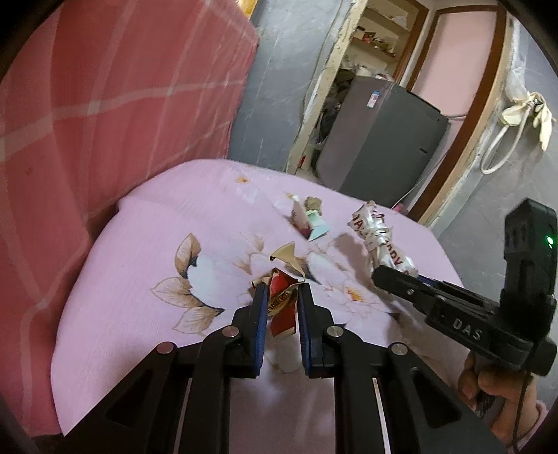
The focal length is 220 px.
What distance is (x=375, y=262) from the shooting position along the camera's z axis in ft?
0.581

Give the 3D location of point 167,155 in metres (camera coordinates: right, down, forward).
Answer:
(-0.150, -0.106, 0.241)

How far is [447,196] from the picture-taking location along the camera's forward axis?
0.754 m

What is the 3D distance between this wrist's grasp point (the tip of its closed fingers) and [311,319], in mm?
46

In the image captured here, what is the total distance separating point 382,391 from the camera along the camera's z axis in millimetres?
55

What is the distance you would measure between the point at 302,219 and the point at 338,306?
9.4cm

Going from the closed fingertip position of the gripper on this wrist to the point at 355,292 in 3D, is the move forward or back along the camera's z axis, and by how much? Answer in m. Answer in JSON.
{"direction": "forward", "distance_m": 0.032}

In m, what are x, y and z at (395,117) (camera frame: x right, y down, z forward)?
(0.592, -0.605, 0.864)

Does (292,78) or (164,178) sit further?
(292,78)

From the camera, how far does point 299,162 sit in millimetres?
709

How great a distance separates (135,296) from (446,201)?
1.103 metres

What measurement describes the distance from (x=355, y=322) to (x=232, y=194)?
163 mm

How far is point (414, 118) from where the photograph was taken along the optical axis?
857mm

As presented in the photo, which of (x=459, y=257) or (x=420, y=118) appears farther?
(x=420, y=118)

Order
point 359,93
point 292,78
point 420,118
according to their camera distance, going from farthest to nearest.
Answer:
point 359,93, point 420,118, point 292,78

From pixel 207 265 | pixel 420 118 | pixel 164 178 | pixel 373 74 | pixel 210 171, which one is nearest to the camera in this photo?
pixel 207 265

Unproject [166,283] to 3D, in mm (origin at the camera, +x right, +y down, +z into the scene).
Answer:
(-73, 31, 122)

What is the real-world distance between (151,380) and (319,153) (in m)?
1.652

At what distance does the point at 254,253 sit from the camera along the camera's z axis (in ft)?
0.543

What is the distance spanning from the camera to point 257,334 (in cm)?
7.6

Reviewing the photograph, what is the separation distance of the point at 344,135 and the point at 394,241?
3.715ft

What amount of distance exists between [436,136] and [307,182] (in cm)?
118.7

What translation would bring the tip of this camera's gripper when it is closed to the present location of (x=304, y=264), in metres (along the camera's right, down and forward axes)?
(0.021, -0.011, 0.045)

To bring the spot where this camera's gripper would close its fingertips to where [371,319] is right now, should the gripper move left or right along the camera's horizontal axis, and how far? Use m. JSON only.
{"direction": "right", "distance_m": 0.071}

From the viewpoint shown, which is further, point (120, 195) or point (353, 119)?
point (353, 119)

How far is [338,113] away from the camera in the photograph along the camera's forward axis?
127.1 centimetres

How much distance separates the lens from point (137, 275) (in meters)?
0.118
